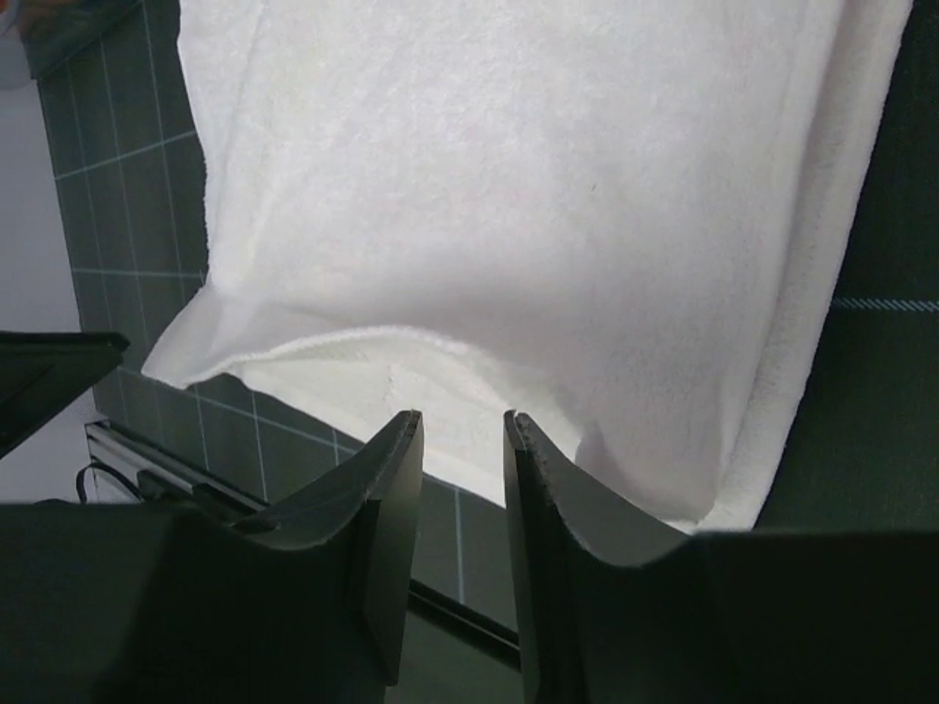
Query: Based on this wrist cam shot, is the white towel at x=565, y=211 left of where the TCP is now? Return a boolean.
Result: False
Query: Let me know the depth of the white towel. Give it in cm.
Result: Estimated at 22.8cm.
